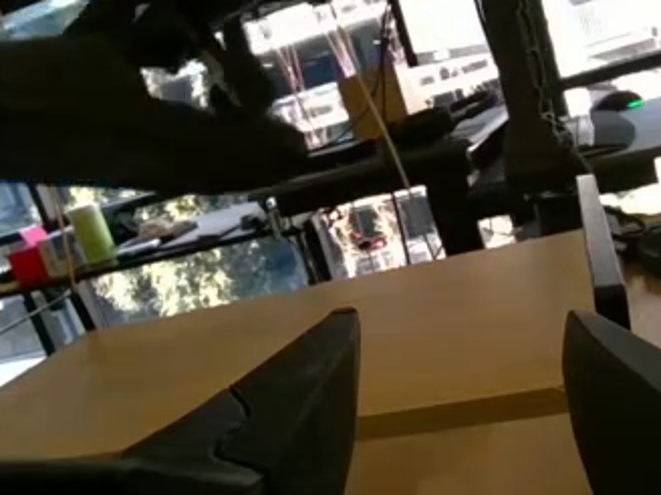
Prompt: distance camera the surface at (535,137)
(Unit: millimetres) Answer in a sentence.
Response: From the viewpoint of this photo, the surface at (535,137) is 706 millimetres away.

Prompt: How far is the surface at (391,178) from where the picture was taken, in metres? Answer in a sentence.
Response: The surface at (391,178) sits 1.213 metres from the camera.

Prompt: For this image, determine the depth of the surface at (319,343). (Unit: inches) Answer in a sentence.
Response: The camera sees the surface at (319,343) at a depth of 3.6 inches.

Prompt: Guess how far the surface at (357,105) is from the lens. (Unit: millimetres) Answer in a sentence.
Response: From the lens, the surface at (357,105) is about 1345 millimetres away.

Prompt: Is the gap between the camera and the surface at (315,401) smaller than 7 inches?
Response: yes

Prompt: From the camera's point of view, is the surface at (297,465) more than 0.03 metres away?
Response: yes

